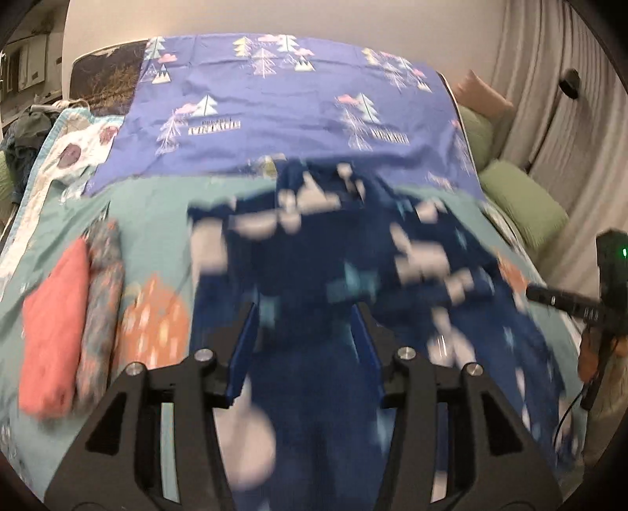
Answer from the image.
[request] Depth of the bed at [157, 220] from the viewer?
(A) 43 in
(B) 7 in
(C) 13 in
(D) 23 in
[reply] (C)
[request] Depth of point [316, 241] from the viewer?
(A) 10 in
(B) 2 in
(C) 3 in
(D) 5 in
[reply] (A)
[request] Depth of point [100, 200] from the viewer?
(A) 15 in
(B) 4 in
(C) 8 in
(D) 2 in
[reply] (A)
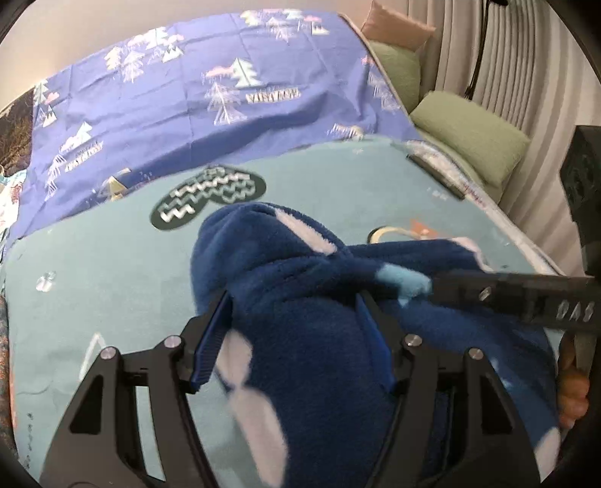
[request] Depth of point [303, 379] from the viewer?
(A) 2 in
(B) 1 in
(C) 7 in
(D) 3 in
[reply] (D)
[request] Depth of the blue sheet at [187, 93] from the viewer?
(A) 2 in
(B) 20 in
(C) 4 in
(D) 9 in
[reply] (B)
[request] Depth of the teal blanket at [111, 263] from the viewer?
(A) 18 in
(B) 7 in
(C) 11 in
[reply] (B)
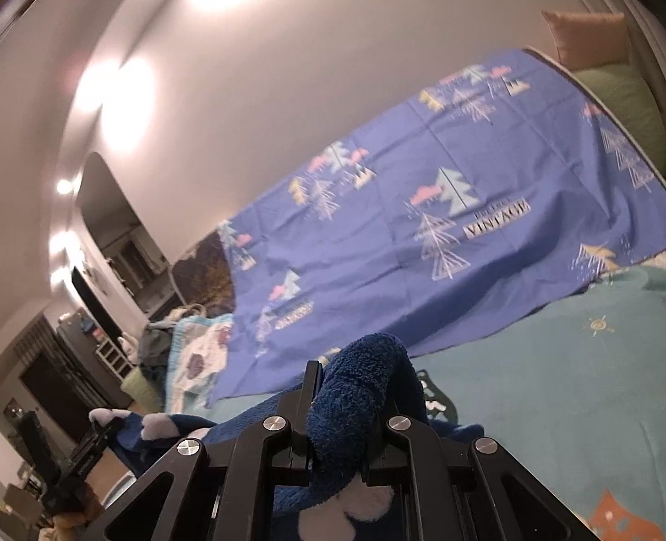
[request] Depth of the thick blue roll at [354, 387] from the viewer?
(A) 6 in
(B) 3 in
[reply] (B)
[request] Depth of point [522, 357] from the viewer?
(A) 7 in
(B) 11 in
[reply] (B)
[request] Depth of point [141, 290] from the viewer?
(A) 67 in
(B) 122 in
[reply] (B)
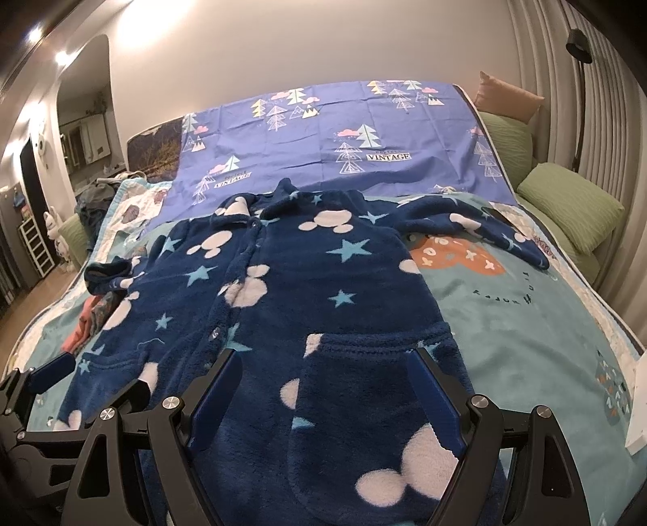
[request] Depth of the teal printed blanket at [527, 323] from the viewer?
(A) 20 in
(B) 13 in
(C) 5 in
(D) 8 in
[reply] (D)
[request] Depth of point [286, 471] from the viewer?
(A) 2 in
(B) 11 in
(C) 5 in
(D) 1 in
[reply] (C)
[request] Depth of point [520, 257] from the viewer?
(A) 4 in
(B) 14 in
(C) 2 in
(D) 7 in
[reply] (B)
